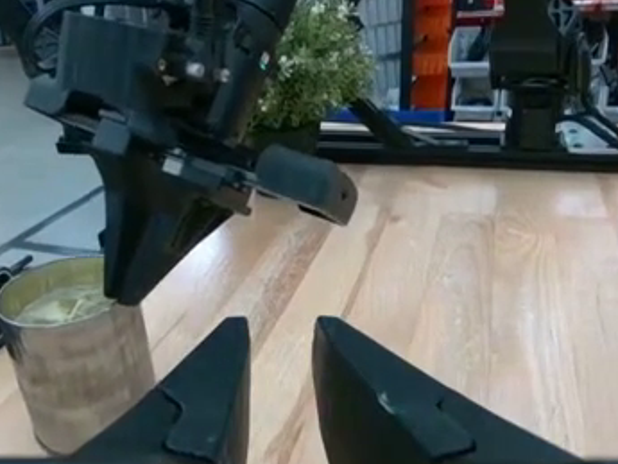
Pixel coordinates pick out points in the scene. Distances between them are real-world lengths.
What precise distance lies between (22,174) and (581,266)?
3.149 meters

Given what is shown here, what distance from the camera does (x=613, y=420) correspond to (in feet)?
1.098

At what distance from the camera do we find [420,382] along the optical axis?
7.9 cm

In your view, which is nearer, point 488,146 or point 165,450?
point 165,450

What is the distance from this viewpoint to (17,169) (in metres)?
3.135

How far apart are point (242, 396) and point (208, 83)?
0.199 m

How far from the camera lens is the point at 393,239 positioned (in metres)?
0.539

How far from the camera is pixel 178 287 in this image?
1.539 ft

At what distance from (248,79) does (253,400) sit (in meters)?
0.190

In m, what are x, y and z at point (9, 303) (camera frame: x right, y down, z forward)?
(-0.161, 0.039, 0.291)

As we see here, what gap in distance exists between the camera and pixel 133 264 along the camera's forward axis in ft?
0.945

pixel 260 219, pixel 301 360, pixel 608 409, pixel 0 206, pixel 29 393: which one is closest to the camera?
pixel 29 393

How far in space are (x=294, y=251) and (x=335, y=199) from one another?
0.275m

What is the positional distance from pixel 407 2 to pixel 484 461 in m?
2.711

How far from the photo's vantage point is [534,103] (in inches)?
26.13

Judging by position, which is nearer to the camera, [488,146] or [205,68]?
[205,68]

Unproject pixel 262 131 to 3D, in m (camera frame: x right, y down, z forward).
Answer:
(-0.048, -0.100, 0.576)

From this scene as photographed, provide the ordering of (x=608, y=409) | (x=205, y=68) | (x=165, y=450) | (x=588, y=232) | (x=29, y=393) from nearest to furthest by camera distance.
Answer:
1. (x=165, y=450)
2. (x=205, y=68)
3. (x=29, y=393)
4. (x=608, y=409)
5. (x=588, y=232)

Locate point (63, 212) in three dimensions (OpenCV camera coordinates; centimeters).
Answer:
(-114.6, -9.3, 256.2)

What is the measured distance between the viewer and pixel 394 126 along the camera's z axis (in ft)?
2.318

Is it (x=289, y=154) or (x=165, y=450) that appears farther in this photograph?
(x=289, y=154)

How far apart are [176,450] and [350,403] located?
1.30 inches

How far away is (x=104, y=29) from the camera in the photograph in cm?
22.7
